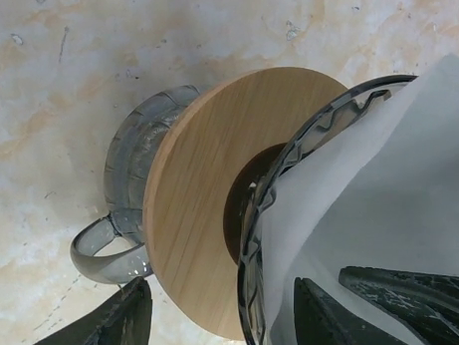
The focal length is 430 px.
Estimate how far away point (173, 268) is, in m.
0.170
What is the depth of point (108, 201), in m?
0.254
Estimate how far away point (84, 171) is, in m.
0.247
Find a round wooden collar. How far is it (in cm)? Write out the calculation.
Position in the image: (245, 118)
Opposite edges: (175, 302), (272, 68)
Size in the image = sqrt((272 - 175)**2 + (302 - 68)**2) = 253 px
Actual size ~ 9.9 cm
Distance = focal length * actual size / size in the image = 430 * 9.9 / 253 = 16.8 cm
